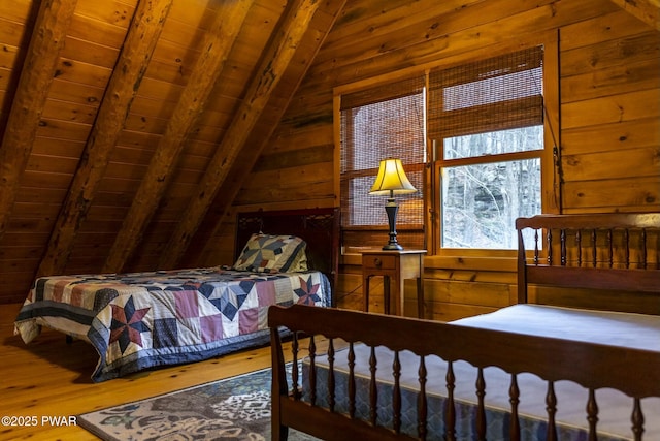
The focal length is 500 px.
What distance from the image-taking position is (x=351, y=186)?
435cm

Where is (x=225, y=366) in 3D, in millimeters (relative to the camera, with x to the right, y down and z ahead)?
(-661, 919, 3139)

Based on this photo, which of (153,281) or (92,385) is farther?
(153,281)

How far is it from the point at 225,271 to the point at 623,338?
10.5ft

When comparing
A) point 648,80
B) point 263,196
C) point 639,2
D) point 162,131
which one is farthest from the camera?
point 263,196

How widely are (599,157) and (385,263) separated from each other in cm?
149

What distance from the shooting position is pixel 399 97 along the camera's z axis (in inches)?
157

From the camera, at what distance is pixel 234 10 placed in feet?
11.9

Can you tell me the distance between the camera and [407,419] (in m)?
1.42

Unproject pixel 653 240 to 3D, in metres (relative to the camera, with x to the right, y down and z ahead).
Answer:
(1.79, 0.11, 2.74)

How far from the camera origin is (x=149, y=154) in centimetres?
450

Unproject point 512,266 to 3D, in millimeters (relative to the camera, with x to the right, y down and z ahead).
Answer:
(1205, 307, 3287)

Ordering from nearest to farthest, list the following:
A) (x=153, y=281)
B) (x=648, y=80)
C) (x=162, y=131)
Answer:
(x=648, y=80), (x=153, y=281), (x=162, y=131)

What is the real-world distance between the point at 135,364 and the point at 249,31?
269cm

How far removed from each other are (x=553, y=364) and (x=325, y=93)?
12.6 feet

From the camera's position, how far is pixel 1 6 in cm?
312

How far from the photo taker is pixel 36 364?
313 cm

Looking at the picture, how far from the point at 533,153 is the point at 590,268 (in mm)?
862

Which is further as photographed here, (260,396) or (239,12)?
(239,12)

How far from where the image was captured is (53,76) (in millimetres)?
3523

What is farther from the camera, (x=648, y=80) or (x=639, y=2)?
(x=648, y=80)

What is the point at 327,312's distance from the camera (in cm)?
160

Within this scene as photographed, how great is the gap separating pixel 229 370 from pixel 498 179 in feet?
7.22
